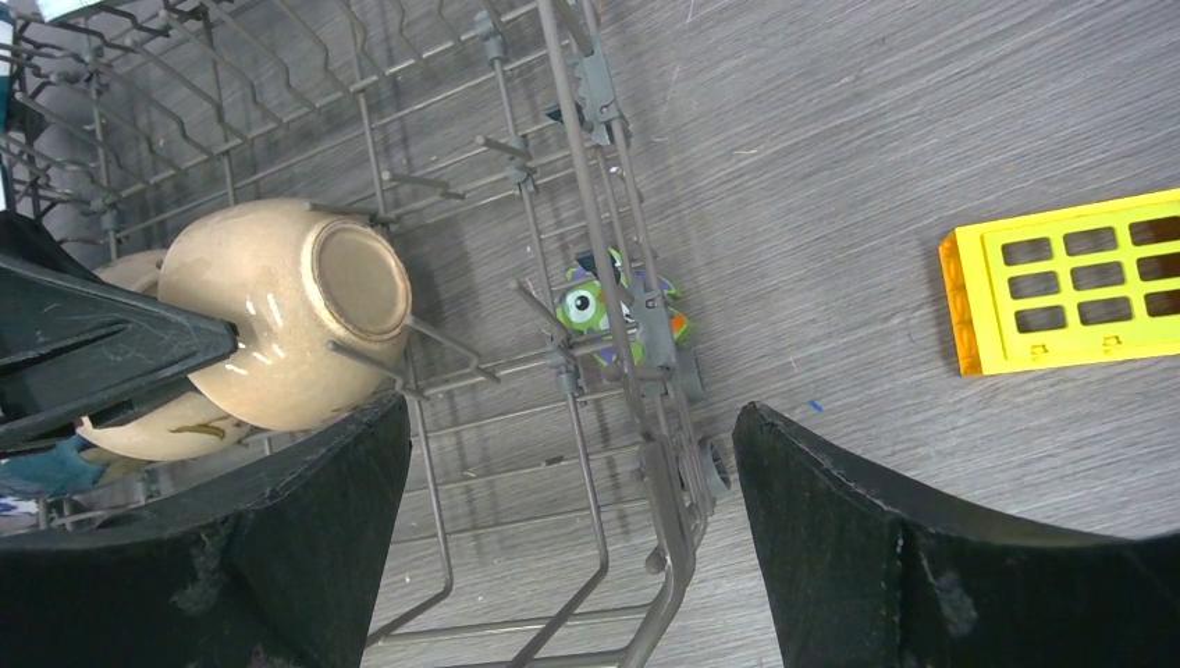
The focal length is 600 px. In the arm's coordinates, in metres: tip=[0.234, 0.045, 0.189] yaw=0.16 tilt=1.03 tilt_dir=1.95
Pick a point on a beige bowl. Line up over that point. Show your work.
Beige bowl: at (280, 267)
Going straight down, the gripper lands at: (690, 414)
Error right in the image ≈ -0.153 m
Error up in the image ≈ 0.062 m
Image right, in the arm's axes = (cos(yaw), sin(yaw)) = (cos(0.16), sin(0.16)) = (0.987, 0.159)
Image up, in the arm's axes = (-sin(yaw), cos(yaw)) = (-0.159, 0.987)
Move = error right * image right + error up * image up = -0.153 * (0.987, 0.159) + 0.062 * (-0.159, 0.987) = (-0.161, 0.037) m
Target = tip + move = (0.234, 0.045) + (-0.161, 0.037) = (0.073, 0.082) m
Distance to move = sqrt((-0.161)^2 + 0.037^2) = 0.165 m
Lined up already (within 0.02 m)? 0.165 >= 0.02, so no
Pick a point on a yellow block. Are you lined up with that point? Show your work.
Yellow block: at (1063, 277)
Going straight down, the gripper lands at: (690, 414)
Error right in the image ≈ 0.157 m
Error up in the image ≈ 0.055 m
Image right, in the arm's axes = (cos(yaw), sin(yaw)) = (cos(0.16), sin(0.16)) = (0.987, 0.159)
Image up, in the arm's axes = (-sin(yaw), cos(yaw)) = (-0.159, 0.987)
Move = error right * image right + error up * image up = 0.157 * (0.987, 0.159) + 0.055 * (-0.159, 0.987) = (0.146, 0.079) m
Target = tip + move = (0.234, 0.045) + (0.146, 0.079) = (0.380, 0.124) m
Distance to move = sqrt(0.146^2 + 0.079^2) = 0.166 m
Lined up (within 0.02 m)? 0.166 >= 0.02, so no
